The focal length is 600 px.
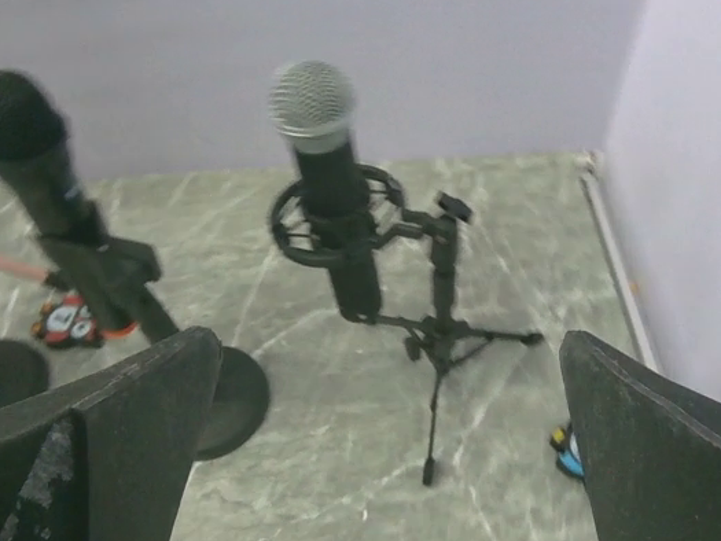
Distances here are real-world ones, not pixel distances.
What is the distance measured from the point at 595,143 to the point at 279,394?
483mm

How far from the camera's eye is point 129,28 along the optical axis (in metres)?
0.623

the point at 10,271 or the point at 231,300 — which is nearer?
the point at 231,300

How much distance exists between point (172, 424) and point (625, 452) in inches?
3.42

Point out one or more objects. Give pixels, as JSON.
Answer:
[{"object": "mesh mic", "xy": [331, 180]}]

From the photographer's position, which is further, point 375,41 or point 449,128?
point 449,128

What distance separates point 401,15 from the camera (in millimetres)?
600

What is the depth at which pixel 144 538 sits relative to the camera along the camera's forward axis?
0.371ft

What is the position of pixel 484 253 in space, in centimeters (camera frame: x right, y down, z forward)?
(13.5, -1.9, 63.8)

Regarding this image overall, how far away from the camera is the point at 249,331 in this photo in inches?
24.07

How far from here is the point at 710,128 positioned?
0.466 meters

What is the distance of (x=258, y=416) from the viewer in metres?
0.543

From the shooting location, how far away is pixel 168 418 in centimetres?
12.2

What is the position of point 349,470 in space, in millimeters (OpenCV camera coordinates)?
(-9, 171, 516)

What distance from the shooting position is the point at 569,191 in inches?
26.75

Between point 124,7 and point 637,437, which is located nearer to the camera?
point 637,437

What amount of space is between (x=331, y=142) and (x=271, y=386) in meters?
0.294

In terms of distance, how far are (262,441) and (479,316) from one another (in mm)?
237
